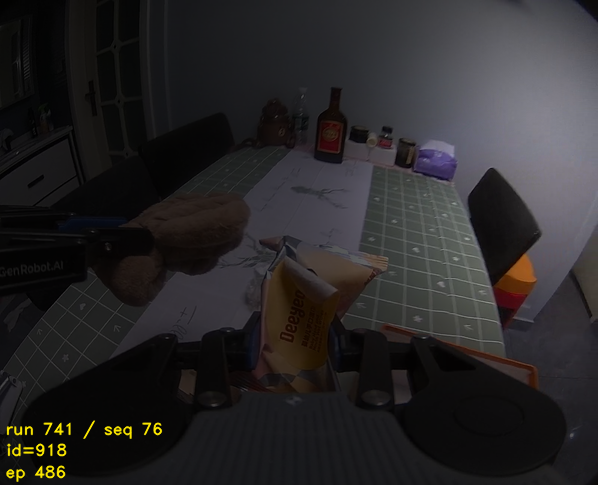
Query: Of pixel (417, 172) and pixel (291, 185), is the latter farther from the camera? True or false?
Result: False.
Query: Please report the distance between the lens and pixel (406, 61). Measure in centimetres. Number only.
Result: 73.4
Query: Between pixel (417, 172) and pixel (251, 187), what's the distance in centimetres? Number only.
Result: 58.6
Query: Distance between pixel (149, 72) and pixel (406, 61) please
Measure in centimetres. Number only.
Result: 111.6
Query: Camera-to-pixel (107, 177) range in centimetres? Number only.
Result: 52.0
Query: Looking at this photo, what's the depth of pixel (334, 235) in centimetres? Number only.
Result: 57.7
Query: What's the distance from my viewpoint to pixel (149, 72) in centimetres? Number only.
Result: 98.9
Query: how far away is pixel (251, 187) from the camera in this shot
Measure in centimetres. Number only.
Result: 71.5
